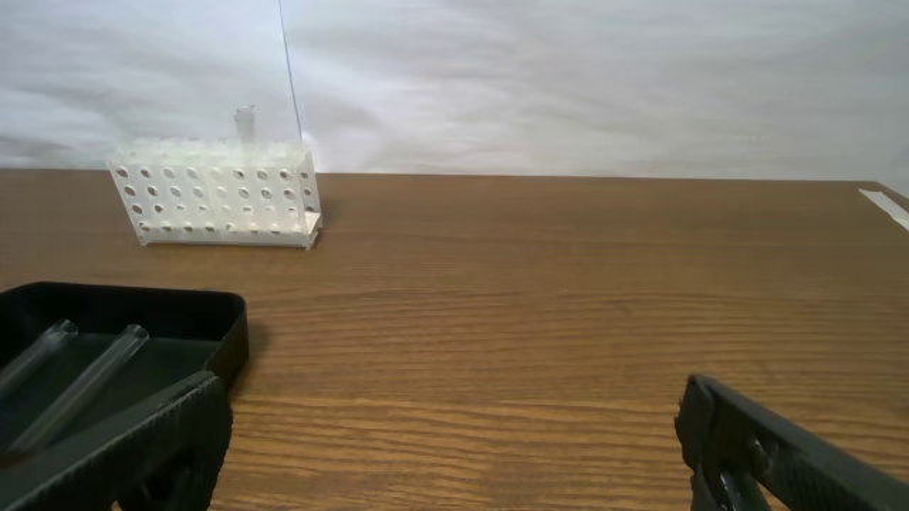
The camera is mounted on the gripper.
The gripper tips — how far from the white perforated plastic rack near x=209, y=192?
Around 42.9 cm.
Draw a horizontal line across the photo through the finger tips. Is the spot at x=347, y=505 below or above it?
Below.
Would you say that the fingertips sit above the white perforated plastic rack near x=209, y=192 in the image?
No.
